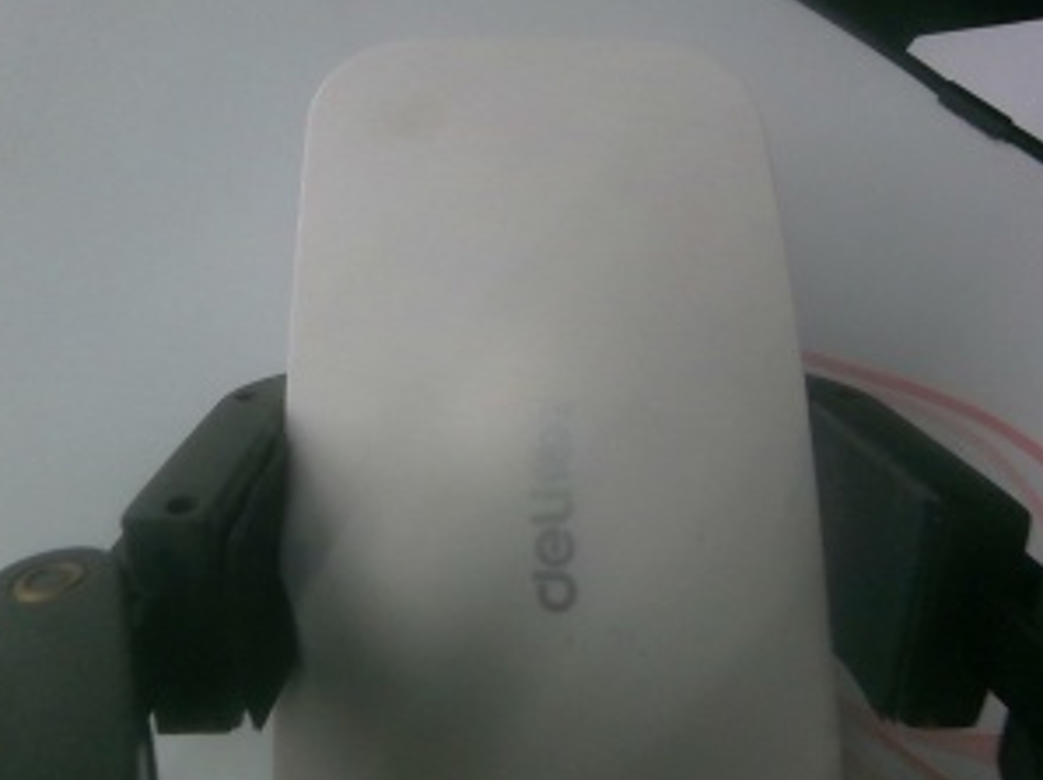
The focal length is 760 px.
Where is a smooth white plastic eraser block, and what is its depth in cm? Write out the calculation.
Position in the image: (554, 529)
Opposite edges: (288, 419), (806, 419)
Apparent span = 806 - 288 = 518 px
Physical span ≈ 5.9 cm
Depth = focal length * physical span / apparent span = 760 * 5.9 / 518 = 8.7 cm
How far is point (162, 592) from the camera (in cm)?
7.0
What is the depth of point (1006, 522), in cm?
6.8
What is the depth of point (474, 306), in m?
0.090
